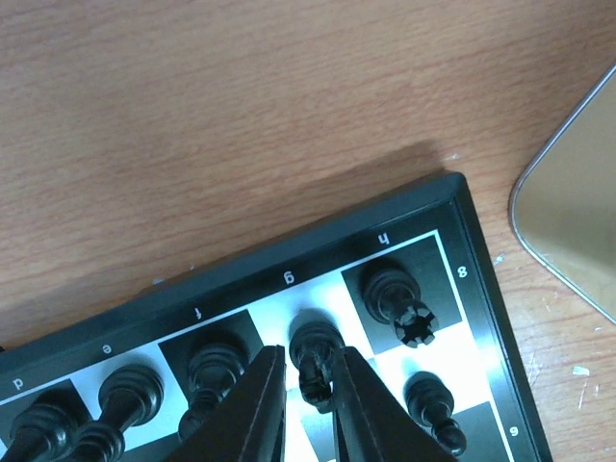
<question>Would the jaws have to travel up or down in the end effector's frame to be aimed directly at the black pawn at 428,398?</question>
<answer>You'd move down.</answer>
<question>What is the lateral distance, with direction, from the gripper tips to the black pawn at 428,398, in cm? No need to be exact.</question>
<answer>Probably 4 cm right.</answer>
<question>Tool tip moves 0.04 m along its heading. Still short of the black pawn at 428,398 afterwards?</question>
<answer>nope</answer>
